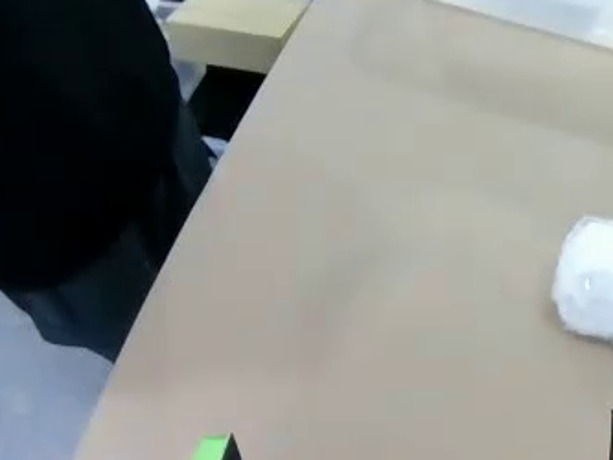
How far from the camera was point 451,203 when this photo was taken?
0.57 meters

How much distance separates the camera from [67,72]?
560 millimetres

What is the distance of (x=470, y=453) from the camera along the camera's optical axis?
0.46 meters

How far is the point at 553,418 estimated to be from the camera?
46.3 centimetres

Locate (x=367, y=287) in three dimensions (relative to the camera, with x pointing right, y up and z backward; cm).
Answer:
(4.8, -4.7, -53.5)

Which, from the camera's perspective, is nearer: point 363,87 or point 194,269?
point 194,269

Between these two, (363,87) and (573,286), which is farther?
(363,87)

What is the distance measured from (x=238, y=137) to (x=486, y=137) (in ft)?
0.76

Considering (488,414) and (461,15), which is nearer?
(488,414)

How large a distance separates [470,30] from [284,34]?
1.02 metres

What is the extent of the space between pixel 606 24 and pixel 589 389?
374 millimetres

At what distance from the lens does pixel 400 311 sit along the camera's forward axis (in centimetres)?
52.0

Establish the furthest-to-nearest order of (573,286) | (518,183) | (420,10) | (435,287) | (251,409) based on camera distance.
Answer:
(420,10) > (518,183) > (435,287) > (251,409) > (573,286)

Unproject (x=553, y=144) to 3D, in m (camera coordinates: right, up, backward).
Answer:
(0.227, 0.081, -0.589)

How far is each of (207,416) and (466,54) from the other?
0.43 meters

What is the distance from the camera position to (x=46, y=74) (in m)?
0.54

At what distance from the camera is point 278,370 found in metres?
0.51

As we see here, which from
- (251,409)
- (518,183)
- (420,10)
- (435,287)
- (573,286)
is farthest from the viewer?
(420,10)

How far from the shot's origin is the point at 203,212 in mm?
586

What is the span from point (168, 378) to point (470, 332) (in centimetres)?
24.0

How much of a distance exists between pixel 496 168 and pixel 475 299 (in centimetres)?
13.1

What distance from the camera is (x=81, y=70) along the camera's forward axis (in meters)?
0.58

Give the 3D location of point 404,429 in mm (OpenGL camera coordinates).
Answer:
(69, -147, -473)
